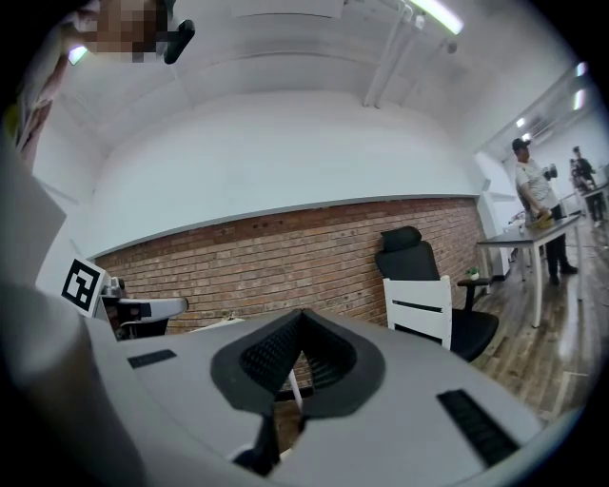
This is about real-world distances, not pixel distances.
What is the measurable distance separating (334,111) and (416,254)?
1.600 metres

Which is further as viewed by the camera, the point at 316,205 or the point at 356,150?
the point at 356,150

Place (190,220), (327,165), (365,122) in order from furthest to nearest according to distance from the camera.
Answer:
1. (365,122)
2. (327,165)
3. (190,220)

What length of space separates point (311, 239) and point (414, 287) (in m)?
0.706

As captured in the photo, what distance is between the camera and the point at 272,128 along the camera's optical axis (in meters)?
1.072

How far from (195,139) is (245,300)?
1.505 metres

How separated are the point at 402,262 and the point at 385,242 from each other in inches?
7.35

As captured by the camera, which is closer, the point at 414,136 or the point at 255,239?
the point at 255,239

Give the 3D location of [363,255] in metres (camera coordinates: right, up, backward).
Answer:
(0.446, -0.111, -1.050)

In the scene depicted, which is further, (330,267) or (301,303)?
(330,267)

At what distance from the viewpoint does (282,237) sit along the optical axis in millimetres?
1020

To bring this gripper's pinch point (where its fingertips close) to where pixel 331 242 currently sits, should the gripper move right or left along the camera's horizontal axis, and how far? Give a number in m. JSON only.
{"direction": "right", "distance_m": 0.199}

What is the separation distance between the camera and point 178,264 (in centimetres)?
88.9

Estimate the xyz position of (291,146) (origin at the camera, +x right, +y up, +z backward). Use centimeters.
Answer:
(-11.4, 77.6, -104.5)

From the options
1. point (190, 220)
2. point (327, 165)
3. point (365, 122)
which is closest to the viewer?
point (190, 220)

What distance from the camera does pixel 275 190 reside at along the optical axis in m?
0.947

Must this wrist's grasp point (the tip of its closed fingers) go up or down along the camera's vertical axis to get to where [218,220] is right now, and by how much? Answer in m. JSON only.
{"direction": "up", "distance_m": 0.196}

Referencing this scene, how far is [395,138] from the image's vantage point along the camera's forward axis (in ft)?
4.024

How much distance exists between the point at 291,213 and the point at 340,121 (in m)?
1.107

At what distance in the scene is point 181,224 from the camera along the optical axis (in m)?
0.833

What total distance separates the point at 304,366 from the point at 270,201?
1190 mm

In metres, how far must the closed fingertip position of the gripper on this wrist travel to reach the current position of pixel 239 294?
0.967

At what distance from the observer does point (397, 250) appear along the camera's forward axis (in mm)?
954

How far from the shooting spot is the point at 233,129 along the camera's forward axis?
103.5 cm

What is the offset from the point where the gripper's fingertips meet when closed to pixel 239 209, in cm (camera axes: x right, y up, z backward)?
(-43.5, 26.1, -78.9)

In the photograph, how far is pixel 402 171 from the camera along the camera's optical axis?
44.10 inches

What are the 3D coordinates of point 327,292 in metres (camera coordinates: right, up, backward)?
(0.155, -0.361, -0.965)
